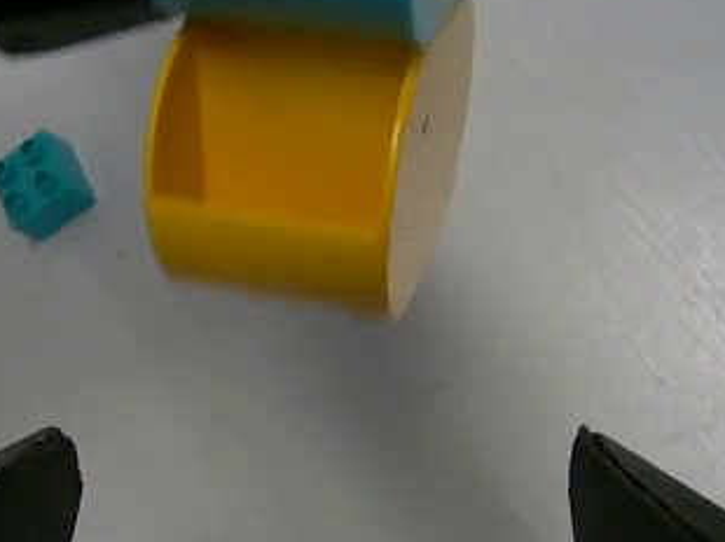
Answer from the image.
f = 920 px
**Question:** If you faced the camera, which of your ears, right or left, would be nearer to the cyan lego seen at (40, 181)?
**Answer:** right

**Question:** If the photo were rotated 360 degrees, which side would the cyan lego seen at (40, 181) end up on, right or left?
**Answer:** left

